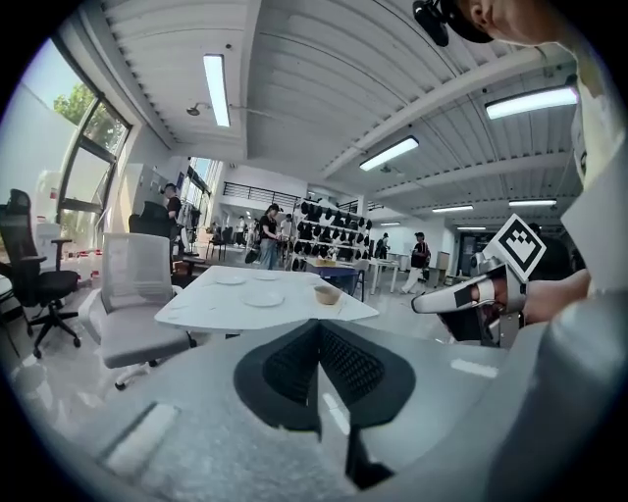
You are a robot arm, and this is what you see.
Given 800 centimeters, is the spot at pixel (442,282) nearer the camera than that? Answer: Yes.
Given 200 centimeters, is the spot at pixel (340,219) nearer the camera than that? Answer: No.
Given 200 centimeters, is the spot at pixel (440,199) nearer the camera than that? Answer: No.
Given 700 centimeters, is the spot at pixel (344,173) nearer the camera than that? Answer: Yes.
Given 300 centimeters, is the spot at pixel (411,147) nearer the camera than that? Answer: Yes.
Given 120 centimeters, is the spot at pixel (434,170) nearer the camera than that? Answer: No.
